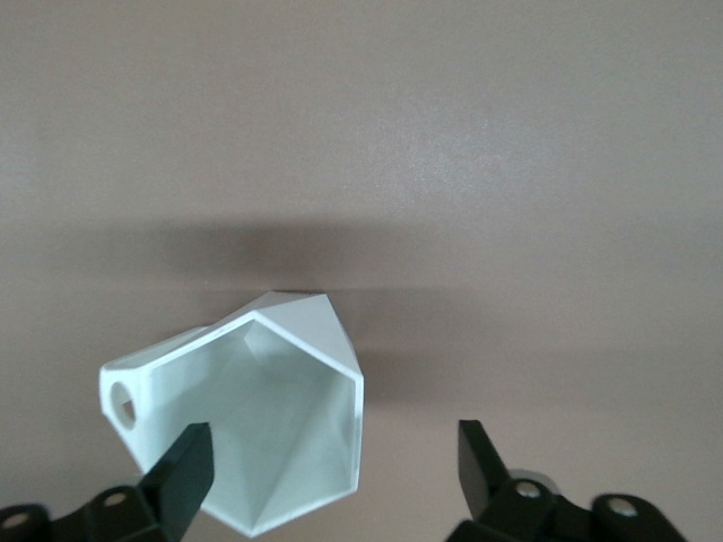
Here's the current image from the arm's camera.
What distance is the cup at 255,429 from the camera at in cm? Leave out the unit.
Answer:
20.7
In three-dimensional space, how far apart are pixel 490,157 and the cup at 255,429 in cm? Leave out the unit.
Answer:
18.0
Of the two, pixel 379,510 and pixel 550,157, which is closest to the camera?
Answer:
pixel 550,157
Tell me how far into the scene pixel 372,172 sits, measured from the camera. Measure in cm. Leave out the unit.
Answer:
22.9
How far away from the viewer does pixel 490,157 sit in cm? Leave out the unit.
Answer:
22.8
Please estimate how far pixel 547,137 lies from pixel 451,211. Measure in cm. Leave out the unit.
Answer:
6.2
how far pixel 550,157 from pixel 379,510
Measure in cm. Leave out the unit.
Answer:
22.6
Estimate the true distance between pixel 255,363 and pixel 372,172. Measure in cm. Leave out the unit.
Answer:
12.2
